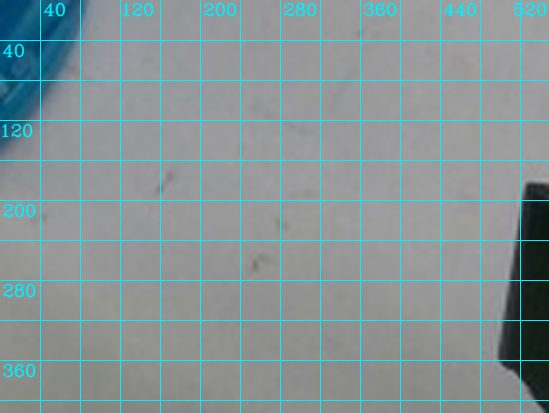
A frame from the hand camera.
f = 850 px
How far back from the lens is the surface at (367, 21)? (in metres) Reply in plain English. 0.211 metres.
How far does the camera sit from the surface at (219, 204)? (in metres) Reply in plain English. Looks like 0.182 metres.
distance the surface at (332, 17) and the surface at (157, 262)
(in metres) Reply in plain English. It's about 0.078 metres.
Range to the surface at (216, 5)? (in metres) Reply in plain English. About 0.209 metres from the camera.
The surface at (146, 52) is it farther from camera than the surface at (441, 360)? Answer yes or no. Yes.
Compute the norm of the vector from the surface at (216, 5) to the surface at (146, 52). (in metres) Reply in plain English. They're about 0.023 metres apart.
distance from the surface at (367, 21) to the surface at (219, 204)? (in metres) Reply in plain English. It comes to 0.063 metres.
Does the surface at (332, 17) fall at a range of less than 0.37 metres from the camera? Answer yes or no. Yes.
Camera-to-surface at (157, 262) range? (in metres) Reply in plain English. 0.174 metres, roughly.
